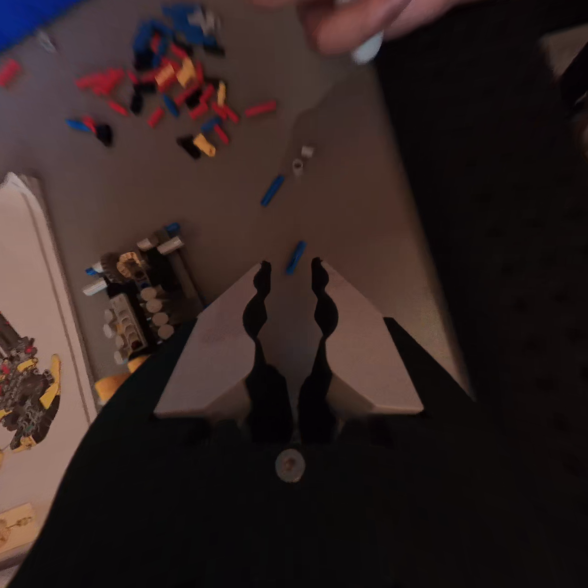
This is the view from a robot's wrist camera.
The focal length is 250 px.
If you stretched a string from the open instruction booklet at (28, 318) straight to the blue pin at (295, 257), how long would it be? 19.9 centimeters
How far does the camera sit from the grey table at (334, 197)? 17.4 centimeters
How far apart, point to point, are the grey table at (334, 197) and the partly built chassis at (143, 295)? 13.6 centimeters
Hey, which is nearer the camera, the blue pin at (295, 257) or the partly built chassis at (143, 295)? the partly built chassis
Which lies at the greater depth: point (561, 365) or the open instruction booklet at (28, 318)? the open instruction booklet at (28, 318)
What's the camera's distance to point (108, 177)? 18.9 centimeters
